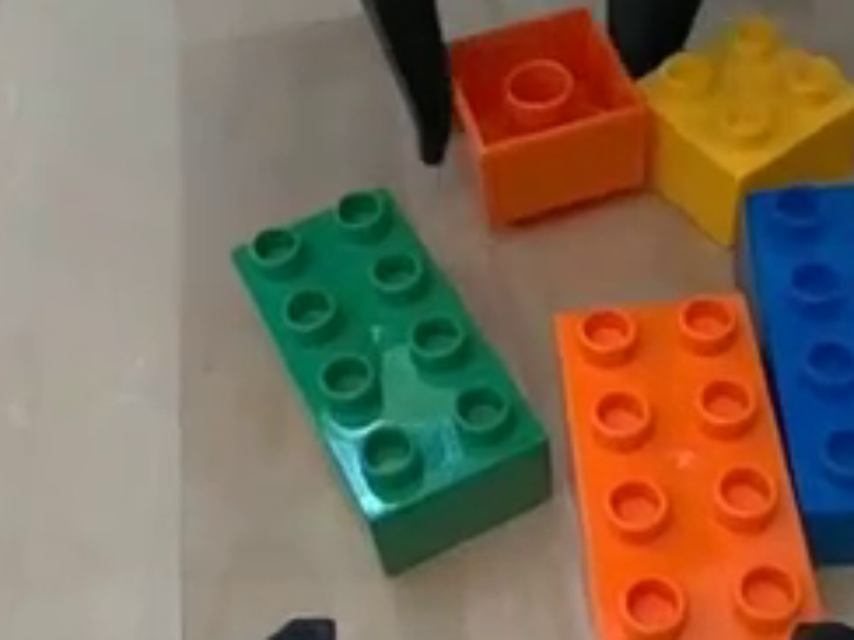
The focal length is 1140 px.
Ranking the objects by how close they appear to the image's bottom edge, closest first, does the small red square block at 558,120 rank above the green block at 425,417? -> No.
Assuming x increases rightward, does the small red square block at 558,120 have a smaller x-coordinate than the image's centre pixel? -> No.
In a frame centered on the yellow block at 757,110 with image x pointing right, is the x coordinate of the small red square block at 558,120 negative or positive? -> Negative.
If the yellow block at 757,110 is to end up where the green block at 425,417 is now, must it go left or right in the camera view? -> Left.
